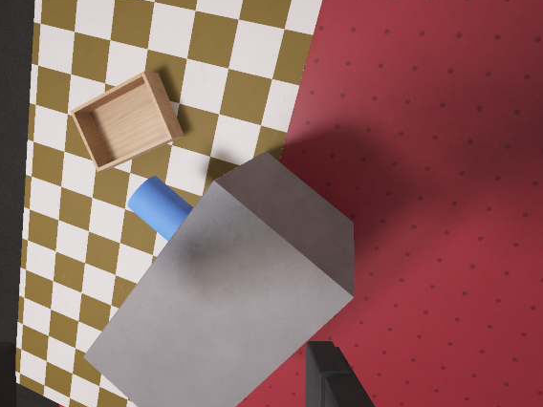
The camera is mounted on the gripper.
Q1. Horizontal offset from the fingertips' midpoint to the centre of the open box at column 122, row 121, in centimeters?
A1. 12.5

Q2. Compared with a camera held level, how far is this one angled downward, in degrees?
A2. 71

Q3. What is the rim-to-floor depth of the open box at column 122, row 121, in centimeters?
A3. 1.7

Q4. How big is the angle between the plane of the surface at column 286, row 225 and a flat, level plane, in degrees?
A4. 90

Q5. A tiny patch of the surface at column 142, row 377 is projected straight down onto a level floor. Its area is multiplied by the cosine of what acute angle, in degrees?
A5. 0

